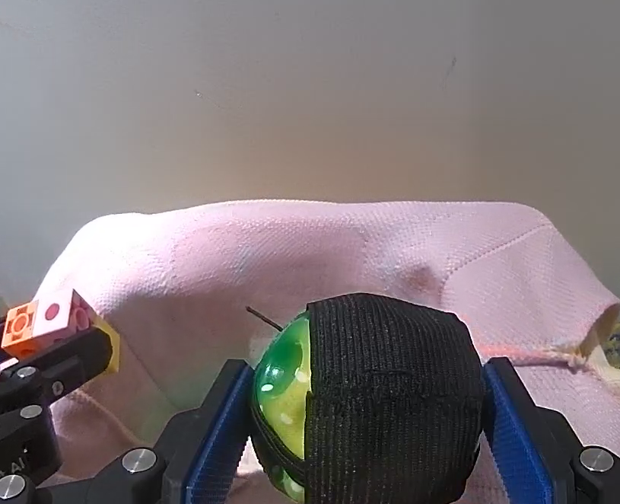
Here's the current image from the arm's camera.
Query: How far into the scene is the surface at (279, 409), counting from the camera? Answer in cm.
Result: It's roughly 9.7 cm from the lens.
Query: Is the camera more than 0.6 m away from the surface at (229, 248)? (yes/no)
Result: No
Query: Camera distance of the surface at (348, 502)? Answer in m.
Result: The depth is 0.090 m.
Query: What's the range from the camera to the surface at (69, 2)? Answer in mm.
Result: Roughly 273 mm.
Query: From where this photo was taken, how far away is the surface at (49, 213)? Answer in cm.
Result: Maybe 44.1 cm.
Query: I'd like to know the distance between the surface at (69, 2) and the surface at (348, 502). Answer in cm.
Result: I'd say 34.9 cm.
